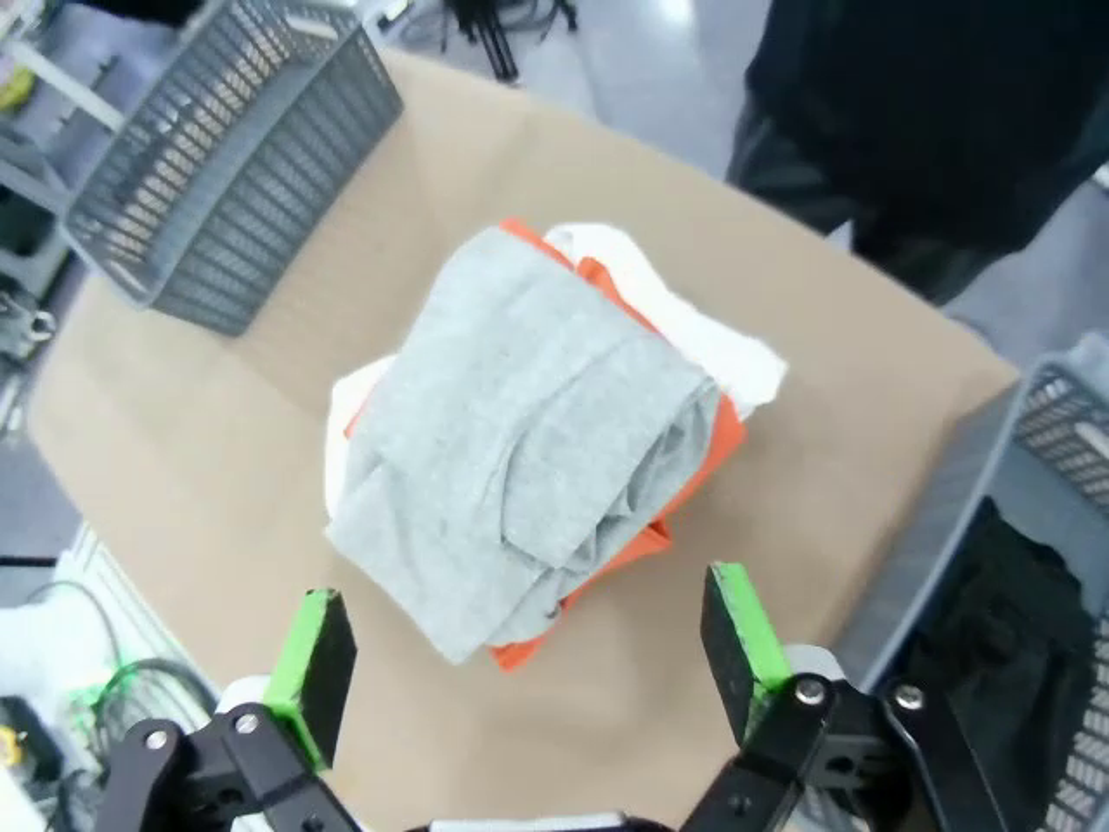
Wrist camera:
Is the light grey soft garment near (x=532, y=425) too wide to grasp if the fingers open to 9 cm? Reply YES or NO.
YES

Looking through the camera, how would the black garment near (x=1002, y=640) have to move, left/right, up/down and forward/back, to end up at the light grey soft garment near (x=532, y=425)? Answer in cm. Roughly is fine.
left by 29 cm / up by 13 cm / forward by 2 cm

Answer up or down. In the frame, which way is the grey basket near (x=210, y=155) from the light grey soft garment near (x=532, y=425)?
up

Which way must the grey basket near (x=210, y=155) move to be centred horizontally in the photo, right or left?
right

From where the camera sits, is the light grey soft garment near (x=532, y=425) farther or closer than the grey basket near (x=210, y=155)?
closer

